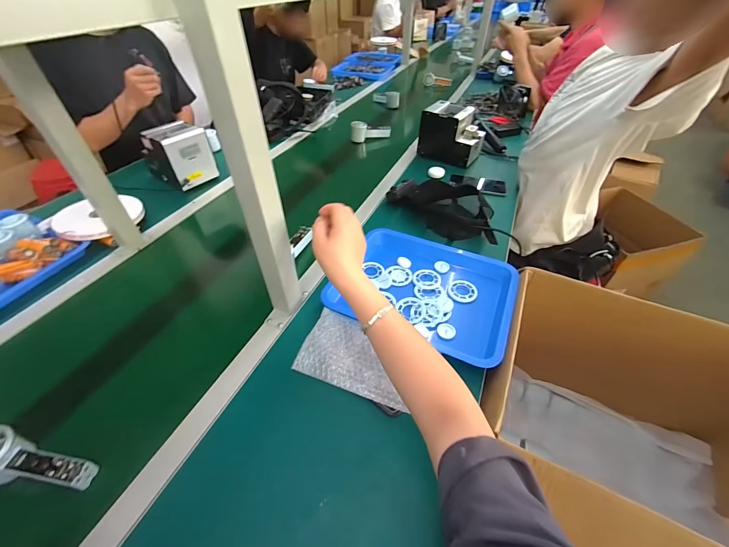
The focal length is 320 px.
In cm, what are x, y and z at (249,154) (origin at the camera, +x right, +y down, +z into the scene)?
(-14.0, -14.5, 38.7)

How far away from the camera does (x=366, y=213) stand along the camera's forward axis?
33.36 inches

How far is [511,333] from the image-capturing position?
0.532m

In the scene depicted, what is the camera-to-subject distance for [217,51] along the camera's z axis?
31.3 cm

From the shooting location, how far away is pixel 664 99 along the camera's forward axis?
578mm

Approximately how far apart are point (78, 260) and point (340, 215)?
2.135 ft

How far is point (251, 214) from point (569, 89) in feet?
2.698

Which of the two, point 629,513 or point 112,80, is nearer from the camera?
point 629,513

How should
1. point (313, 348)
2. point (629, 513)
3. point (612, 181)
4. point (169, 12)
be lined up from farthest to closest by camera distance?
point (612, 181) → point (313, 348) → point (629, 513) → point (169, 12)

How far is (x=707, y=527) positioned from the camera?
591mm

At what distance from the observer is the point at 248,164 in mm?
392

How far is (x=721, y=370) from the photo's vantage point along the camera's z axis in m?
0.514

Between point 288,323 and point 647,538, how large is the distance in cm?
55.2

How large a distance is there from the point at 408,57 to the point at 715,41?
1.804 metres

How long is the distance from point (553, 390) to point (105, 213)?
113.2cm

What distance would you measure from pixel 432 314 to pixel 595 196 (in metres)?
0.796

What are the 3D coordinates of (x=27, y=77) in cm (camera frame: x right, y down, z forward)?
(-52.6, -30.6, 49.6)

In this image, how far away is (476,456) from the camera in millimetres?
282

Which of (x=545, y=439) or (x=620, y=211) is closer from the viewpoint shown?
(x=545, y=439)

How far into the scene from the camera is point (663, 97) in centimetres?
57.7

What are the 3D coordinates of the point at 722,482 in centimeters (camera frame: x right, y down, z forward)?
(66.2, 38.6, 58.8)

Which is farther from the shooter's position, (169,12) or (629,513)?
(629,513)

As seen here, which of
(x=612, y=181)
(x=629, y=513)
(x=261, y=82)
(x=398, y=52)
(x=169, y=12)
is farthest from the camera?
(x=398, y=52)
